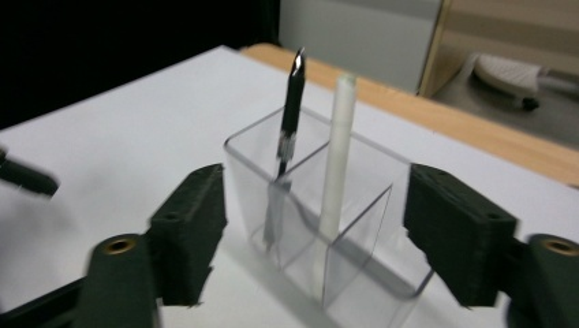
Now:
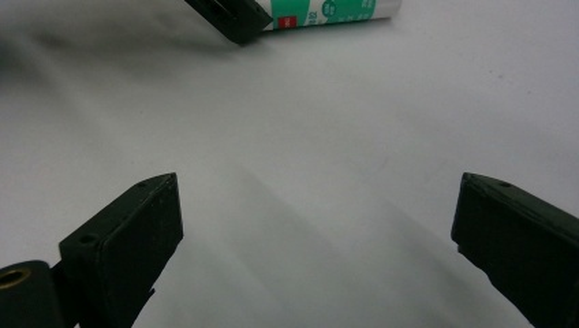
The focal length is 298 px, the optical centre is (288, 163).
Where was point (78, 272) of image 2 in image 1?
on the gripper
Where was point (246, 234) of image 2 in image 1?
out of view
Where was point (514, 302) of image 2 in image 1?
on the gripper
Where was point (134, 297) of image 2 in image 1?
on the gripper
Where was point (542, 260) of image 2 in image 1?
on the gripper
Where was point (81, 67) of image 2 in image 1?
out of view
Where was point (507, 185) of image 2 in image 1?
on the gripper
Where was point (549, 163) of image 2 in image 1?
out of view
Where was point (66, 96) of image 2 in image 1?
out of view
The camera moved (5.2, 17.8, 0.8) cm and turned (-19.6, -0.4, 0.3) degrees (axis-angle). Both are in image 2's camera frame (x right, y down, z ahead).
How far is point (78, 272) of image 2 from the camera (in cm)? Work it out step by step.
In image 1: it moves with the camera, so can't triangulate
Depth by eye ≈ 5.5 cm
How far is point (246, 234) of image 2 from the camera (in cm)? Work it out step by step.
In image 1: out of view, so can't triangulate
Depth by eye ≈ 12.0 cm
